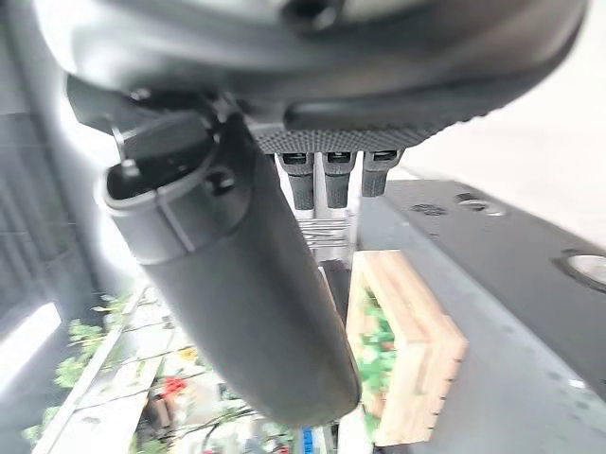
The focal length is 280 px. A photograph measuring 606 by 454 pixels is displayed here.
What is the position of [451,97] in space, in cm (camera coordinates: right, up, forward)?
(2.5, 2.3, 4.8)

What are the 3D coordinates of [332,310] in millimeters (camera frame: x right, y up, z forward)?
(9, -22, 84)

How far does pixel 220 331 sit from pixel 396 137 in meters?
0.060

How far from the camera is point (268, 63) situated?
4.4cm

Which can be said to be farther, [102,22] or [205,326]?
[205,326]

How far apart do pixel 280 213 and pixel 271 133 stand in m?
0.018

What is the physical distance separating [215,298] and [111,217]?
0.077ft

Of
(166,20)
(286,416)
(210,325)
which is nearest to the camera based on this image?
(166,20)

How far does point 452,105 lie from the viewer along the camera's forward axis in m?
0.049

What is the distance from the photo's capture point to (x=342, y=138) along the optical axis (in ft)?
0.241

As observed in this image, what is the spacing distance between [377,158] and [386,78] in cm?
7.4

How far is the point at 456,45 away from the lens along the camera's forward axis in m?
0.041

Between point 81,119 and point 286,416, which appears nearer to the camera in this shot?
point 81,119

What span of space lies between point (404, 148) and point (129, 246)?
0.234ft

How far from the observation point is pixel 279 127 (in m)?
0.059

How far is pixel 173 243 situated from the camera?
5.2 centimetres

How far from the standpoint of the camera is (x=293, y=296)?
65 mm

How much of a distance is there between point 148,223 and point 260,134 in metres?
0.031

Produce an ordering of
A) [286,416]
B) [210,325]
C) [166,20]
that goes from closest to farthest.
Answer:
[166,20]
[210,325]
[286,416]

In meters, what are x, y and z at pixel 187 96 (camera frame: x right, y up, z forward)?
(-0.019, 0.024, 0.049)

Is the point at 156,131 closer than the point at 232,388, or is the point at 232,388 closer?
the point at 156,131

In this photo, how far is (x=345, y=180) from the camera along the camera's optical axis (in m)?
0.142

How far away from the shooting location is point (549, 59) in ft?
0.157
